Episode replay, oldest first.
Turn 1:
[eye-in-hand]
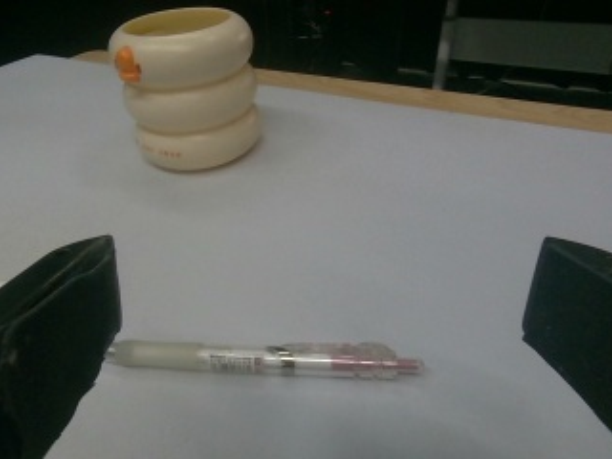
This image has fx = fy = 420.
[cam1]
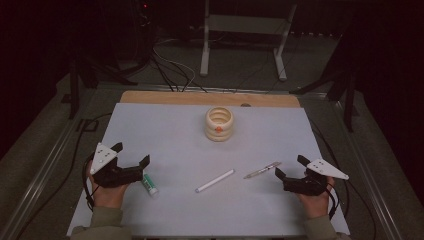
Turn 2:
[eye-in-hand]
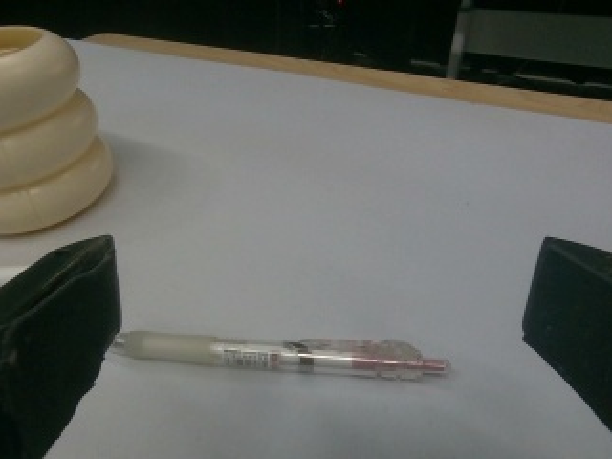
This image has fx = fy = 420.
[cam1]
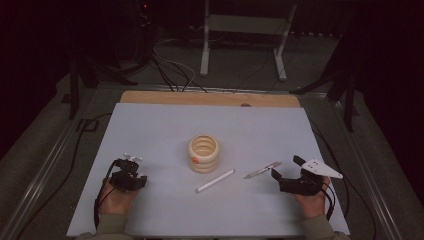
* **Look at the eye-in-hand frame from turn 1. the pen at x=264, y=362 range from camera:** 179 mm
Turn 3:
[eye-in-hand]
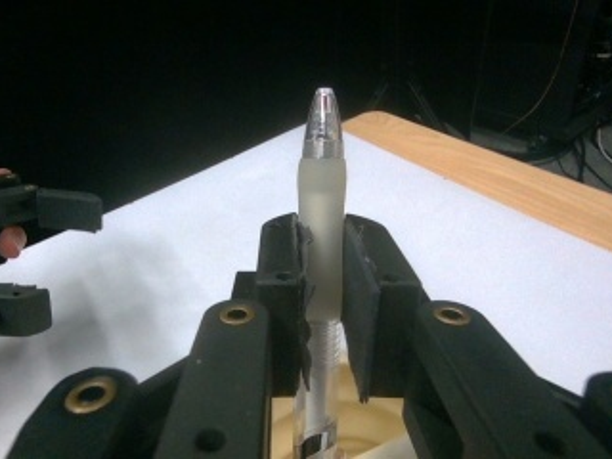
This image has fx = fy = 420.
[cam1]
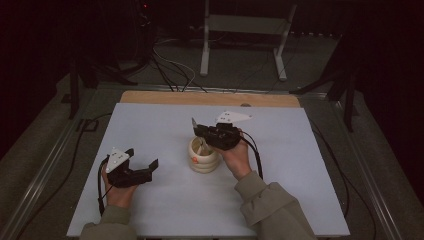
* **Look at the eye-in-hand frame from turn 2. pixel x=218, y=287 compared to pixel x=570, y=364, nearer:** pixel x=570, y=364
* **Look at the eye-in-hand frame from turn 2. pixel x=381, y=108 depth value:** 365 mm
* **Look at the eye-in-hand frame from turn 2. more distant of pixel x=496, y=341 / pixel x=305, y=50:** pixel x=305, y=50
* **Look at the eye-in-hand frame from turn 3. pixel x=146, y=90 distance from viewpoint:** 733 mm
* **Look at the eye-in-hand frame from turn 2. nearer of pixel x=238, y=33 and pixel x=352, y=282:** pixel x=352, y=282
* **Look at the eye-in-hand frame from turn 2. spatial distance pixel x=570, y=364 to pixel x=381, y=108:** 317 mm
